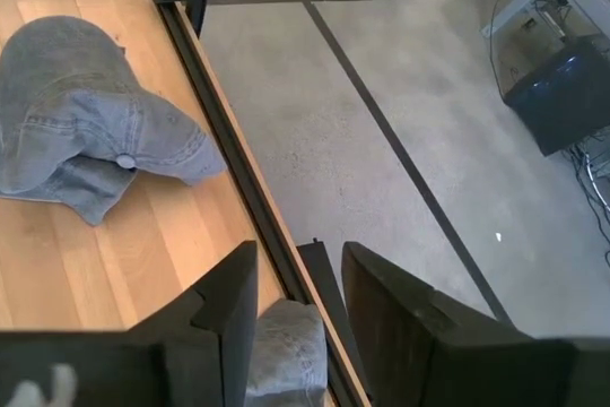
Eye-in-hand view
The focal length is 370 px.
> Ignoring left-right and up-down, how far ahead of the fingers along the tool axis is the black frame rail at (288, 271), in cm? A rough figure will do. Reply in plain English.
The axial distance from the jaws to the black frame rail at (288, 271) is 25cm.
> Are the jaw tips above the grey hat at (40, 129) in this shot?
No.
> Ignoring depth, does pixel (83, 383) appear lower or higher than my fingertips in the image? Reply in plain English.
In the image, pixel (83, 383) appears lower than the fingertips.
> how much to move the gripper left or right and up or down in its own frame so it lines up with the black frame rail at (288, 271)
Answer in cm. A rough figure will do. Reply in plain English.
The sideways and vertical offset from the gripper's axis to the black frame rail at (288, 271) is 2cm right and 16cm down.
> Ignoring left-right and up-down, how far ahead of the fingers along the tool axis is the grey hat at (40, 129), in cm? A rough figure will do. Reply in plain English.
The axial distance from the jaws to the grey hat at (40, 129) is 18cm.
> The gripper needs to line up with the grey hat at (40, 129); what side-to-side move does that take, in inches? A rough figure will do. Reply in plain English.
The arm's lateral step to align the jaws with the grey hat at (40, 129) is 7in left.
